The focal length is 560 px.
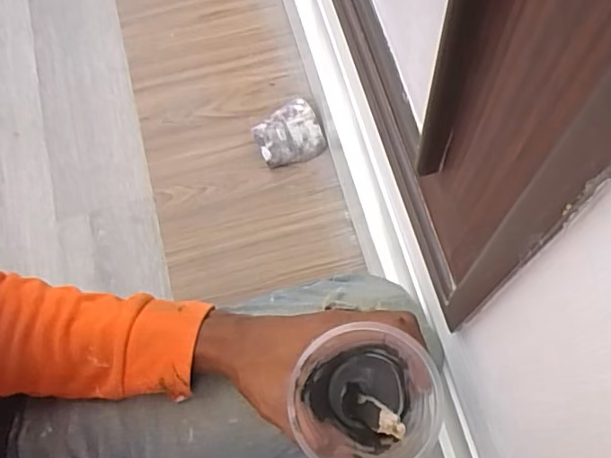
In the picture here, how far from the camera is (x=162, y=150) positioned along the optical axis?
3.272 ft

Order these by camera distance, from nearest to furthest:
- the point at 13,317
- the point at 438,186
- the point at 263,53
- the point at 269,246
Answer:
the point at 438,186
the point at 13,317
the point at 269,246
the point at 263,53

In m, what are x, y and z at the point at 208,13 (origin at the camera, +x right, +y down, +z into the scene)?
(-0.188, -0.422, 1.121)

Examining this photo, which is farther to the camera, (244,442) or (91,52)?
(91,52)

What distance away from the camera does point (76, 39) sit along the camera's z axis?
1.111 meters

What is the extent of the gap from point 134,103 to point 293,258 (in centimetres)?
42.1

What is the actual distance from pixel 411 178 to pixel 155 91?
73.2cm

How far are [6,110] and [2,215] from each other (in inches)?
8.87

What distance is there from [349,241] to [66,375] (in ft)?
1.721

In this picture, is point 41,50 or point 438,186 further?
point 41,50

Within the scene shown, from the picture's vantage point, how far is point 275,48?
41.78 inches

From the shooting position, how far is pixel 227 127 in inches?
39.42

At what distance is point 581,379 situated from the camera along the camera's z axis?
0.728 feet

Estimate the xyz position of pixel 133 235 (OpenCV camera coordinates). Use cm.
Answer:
(-27.7, 1.1, 93.9)

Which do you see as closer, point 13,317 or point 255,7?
point 13,317

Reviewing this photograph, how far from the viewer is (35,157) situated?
1021 millimetres

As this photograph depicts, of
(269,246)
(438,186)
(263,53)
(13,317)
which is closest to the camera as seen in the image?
(438,186)

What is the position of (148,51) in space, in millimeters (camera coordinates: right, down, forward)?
(-291, -332, 1084)

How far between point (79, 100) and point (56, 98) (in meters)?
0.044

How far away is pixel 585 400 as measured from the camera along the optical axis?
0.223m

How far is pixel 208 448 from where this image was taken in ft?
1.477

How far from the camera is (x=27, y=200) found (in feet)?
3.219

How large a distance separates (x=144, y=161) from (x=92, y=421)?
24.00 inches
